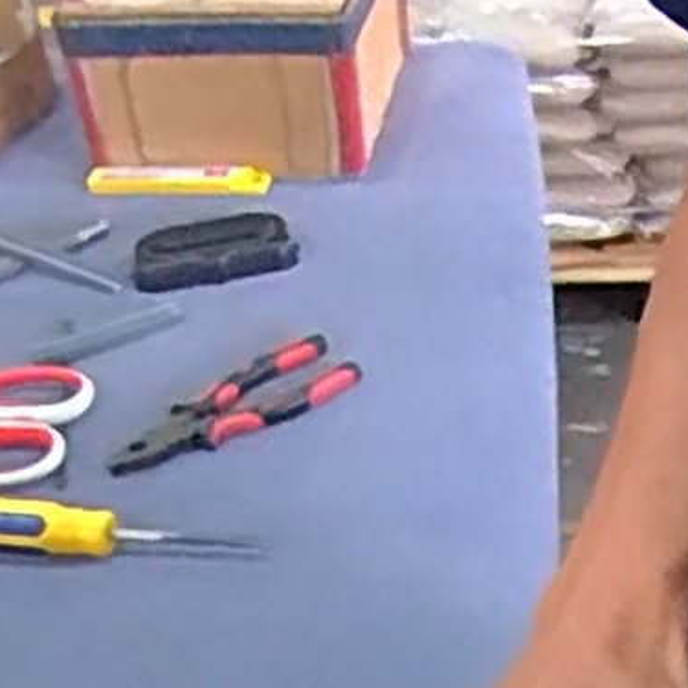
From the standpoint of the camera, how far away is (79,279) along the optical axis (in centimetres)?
99.0

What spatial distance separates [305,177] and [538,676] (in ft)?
2.499

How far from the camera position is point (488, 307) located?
932 millimetres

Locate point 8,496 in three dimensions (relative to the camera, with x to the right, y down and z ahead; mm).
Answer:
(-185, 84, 797)

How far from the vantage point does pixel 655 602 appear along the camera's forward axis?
1.116 ft

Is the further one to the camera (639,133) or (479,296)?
(639,133)

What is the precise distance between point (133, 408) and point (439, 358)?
0.191 meters

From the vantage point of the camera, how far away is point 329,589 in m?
0.761

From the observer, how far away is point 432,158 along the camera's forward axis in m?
1.082

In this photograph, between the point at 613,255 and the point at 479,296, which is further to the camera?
the point at 613,255

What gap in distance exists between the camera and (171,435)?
0.842 m

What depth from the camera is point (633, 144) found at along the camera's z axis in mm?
2028

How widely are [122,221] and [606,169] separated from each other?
1203 millimetres

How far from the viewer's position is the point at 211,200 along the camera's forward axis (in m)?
1.039

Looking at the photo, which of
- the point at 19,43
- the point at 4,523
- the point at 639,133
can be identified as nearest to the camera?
the point at 4,523

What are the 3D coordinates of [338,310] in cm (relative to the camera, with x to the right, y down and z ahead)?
(-0.3, -2.1, 92.4)

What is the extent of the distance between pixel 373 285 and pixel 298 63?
17.5 cm

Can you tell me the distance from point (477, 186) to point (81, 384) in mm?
339

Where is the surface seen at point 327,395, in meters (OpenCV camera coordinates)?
(-0.010, 0.031, 0.858)

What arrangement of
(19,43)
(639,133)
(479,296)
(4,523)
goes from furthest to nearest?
(639,133) > (19,43) > (479,296) > (4,523)

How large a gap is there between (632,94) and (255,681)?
1.441 metres

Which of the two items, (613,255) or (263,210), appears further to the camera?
(613,255)

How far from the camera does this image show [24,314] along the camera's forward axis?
95.9 cm
